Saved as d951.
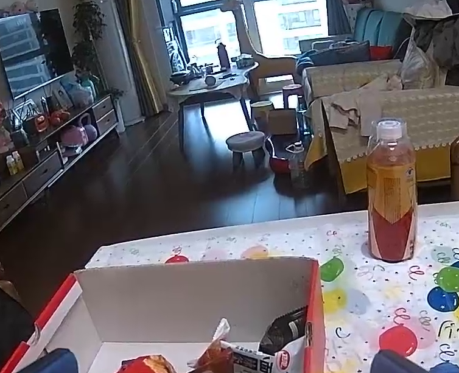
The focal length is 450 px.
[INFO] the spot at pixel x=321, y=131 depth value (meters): 2.2
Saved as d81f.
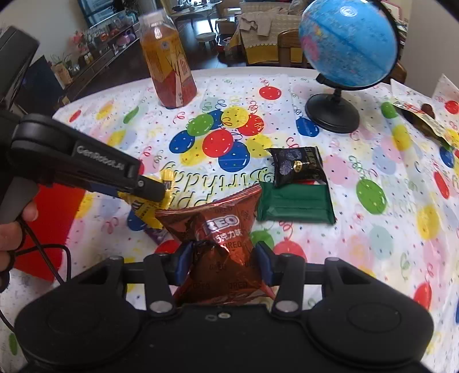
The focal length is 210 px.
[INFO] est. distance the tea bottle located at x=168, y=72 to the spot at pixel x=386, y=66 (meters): 0.3
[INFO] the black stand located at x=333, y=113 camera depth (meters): 0.3
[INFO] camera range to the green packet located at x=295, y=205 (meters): 0.2
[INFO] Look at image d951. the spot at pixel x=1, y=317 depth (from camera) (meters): 0.7
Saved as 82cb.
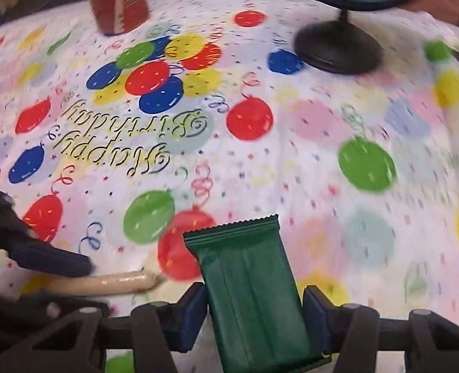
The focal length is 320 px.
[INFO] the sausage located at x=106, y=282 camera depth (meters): 0.2
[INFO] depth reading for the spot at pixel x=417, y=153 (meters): 0.2
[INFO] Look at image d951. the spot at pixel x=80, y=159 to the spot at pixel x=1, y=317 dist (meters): 3.5
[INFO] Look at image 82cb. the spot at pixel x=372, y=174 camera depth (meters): 0.2
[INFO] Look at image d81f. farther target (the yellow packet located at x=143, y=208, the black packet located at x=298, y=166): black packet
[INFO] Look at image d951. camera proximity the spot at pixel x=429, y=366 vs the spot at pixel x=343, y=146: spot at pixel x=429, y=366
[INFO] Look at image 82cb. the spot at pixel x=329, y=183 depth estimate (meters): 0.2
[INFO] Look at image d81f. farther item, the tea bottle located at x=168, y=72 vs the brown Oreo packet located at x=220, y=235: tea bottle
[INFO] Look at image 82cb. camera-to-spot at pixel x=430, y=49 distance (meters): 0.3
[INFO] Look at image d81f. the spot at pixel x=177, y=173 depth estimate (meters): 0.3
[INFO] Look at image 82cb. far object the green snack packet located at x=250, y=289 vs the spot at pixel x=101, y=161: spot at pixel x=101, y=161
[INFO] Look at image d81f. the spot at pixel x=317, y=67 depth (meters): 0.2
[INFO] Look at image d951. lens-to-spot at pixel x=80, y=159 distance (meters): 4.0
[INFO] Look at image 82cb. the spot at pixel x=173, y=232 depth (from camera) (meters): 0.2
